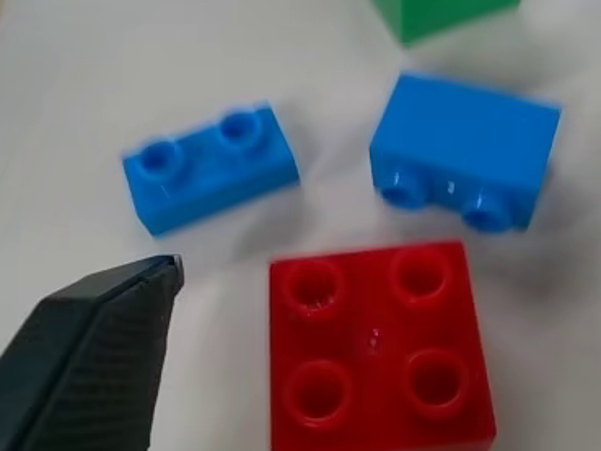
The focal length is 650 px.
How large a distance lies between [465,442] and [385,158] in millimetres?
55

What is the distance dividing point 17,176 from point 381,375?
3.79 inches

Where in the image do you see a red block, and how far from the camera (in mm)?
[380, 359], 94 mm

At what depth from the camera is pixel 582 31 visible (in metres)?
0.14

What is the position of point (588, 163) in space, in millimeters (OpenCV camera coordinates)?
(58, -13, 125)

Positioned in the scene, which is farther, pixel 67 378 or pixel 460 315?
pixel 460 315

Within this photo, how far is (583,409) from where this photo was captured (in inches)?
3.94

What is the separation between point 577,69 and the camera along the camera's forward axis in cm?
13.8

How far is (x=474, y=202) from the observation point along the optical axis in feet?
0.38

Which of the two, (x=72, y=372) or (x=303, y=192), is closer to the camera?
(x=72, y=372)

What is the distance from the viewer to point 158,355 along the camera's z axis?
0.308ft

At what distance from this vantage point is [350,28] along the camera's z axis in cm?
15.5

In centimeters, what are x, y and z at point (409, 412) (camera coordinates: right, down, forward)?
(1.5, 2.6, 9.0)

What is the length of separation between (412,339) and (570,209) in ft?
0.16

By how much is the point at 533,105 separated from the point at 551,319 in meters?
0.04

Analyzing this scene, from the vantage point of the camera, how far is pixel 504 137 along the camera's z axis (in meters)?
0.12

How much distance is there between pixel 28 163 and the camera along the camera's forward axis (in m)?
0.15

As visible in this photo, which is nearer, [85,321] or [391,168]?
[85,321]
